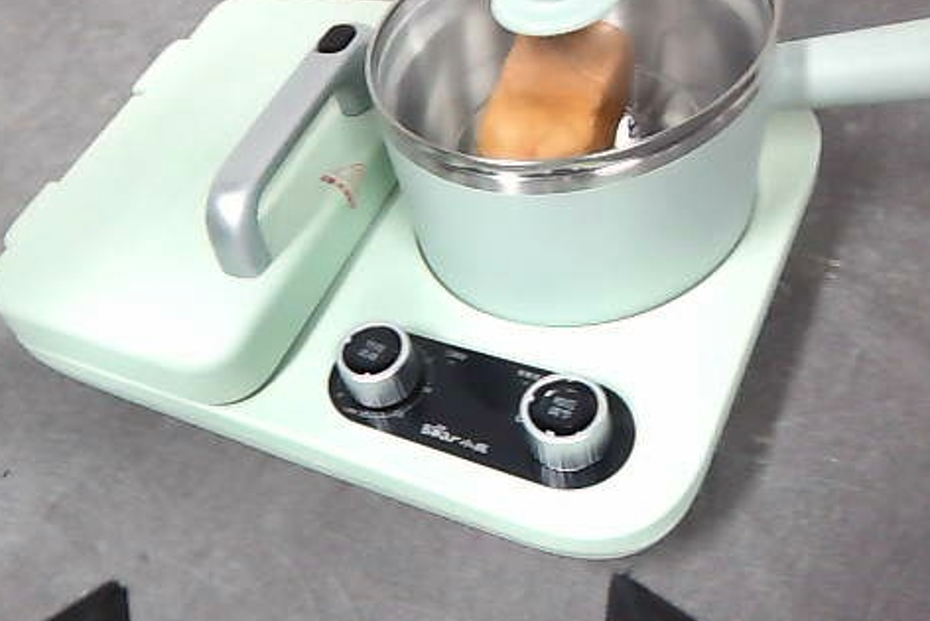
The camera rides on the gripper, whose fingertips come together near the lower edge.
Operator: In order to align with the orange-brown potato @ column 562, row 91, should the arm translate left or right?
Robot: right
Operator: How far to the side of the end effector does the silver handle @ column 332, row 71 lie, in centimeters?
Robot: left by 1.6
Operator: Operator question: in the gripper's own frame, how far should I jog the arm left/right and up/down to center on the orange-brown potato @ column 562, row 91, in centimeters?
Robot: right by 7.6, then up by 5.7
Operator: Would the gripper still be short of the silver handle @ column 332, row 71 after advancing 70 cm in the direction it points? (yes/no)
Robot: No.
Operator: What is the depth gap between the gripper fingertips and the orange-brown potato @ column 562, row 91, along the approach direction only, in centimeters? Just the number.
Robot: 26.4
